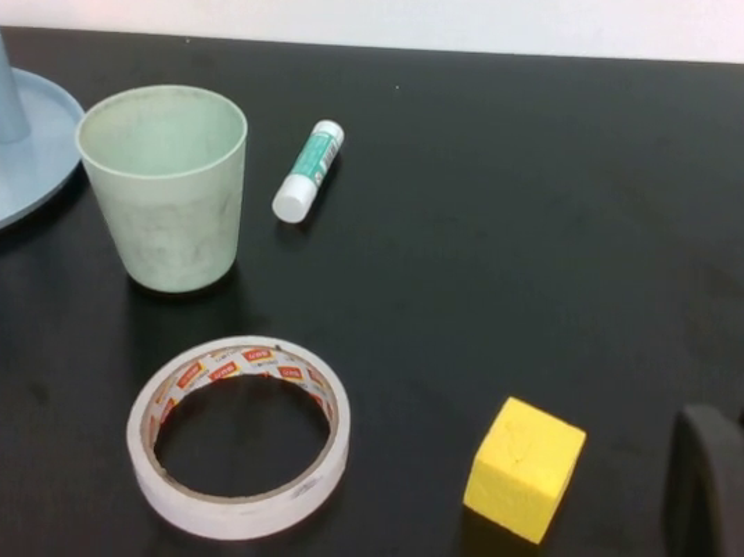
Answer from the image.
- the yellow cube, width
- About 3.7 centimetres.
